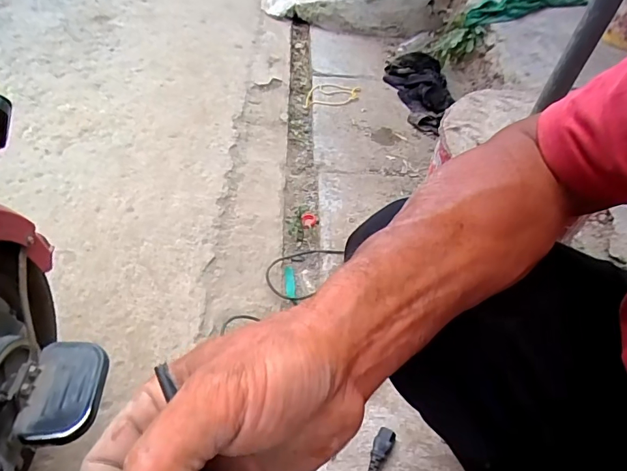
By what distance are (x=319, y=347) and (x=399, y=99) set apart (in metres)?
1.438

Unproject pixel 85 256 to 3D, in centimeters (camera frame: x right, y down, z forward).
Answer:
(-45.5, 4.2, 86.7)

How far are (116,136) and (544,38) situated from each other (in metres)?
1.361

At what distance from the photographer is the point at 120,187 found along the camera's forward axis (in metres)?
1.036

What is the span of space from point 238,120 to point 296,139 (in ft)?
0.596

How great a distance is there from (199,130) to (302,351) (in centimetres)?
116.2

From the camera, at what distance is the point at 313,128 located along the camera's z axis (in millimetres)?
1327

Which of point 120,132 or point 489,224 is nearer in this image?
point 489,224

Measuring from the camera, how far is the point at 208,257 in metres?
0.905

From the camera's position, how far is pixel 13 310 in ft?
1.706

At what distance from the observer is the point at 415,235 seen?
0.255 meters

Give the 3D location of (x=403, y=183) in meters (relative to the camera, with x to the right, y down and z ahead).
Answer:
(0.242, -0.139, 1.167)

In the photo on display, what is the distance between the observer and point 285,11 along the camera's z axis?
6.324 feet

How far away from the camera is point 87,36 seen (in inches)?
65.99

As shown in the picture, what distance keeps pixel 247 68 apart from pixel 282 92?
0.629 ft

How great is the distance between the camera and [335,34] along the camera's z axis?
1.795 m

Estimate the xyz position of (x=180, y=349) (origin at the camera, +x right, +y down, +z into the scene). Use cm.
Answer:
(-22.9, 19.7, 75.2)

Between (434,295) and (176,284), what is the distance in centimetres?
69.7

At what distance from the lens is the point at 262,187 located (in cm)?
110.4

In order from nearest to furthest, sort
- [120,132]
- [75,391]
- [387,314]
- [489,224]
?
[387,314]
[489,224]
[75,391]
[120,132]

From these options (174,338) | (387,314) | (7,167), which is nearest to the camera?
(387,314)

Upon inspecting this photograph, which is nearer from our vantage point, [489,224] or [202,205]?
[489,224]

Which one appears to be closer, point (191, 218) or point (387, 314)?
point (387, 314)
